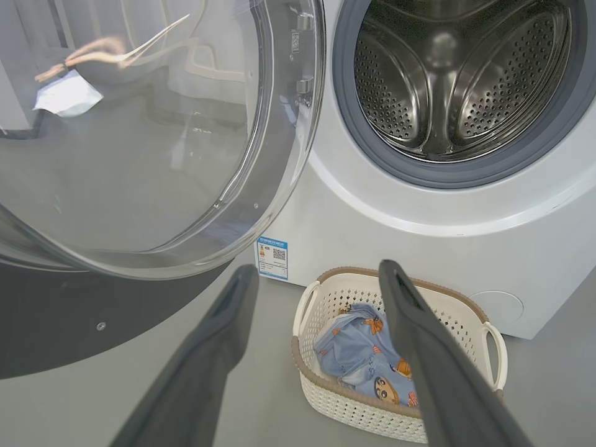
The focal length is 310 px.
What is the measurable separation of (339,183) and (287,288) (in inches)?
10.79

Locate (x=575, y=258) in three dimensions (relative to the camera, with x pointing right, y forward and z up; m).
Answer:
(0.408, 0.411, -0.053)

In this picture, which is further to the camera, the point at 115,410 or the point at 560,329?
the point at 560,329

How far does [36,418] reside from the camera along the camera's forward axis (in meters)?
0.45

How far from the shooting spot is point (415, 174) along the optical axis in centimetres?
43.0

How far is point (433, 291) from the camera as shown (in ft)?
1.61

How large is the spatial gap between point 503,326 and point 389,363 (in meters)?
0.25

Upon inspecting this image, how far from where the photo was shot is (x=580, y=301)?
0.62 meters

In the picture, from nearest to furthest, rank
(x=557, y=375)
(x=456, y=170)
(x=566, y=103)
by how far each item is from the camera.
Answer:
(x=566, y=103)
(x=456, y=170)
(x=557, y=375)

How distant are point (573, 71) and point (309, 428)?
1.866 ft

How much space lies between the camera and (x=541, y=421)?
1.433 ft

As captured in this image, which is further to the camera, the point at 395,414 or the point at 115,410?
the point at 115,410

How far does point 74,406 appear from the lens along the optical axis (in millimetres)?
469

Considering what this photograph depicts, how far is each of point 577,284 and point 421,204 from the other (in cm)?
27.7

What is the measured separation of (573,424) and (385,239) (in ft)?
1.34

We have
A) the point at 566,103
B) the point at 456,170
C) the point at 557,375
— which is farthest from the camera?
the point at 557,375

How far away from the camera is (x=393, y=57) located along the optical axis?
54.9 centimetres

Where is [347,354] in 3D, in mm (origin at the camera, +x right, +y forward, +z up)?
(77, 481, -206)

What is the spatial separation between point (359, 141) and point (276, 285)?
357 millimetres

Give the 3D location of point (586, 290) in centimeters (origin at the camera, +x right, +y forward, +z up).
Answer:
(65.8, 63.4, -15.4)

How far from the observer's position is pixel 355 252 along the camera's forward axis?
1.741 feet

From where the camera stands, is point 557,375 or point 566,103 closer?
point 566,103

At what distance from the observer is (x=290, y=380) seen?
0.50 metres
